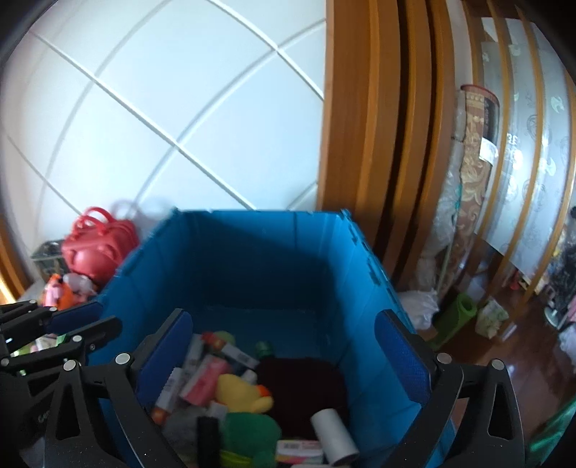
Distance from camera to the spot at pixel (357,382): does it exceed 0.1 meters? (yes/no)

yes

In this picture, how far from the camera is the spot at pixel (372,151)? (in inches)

21.4 inches

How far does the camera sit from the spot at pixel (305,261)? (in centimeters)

53.7 centimeters

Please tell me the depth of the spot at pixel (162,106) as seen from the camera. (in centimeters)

47.9 centimeters

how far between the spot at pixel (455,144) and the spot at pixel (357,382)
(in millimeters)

890 millimeters

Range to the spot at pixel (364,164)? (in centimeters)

58.9 centimeters

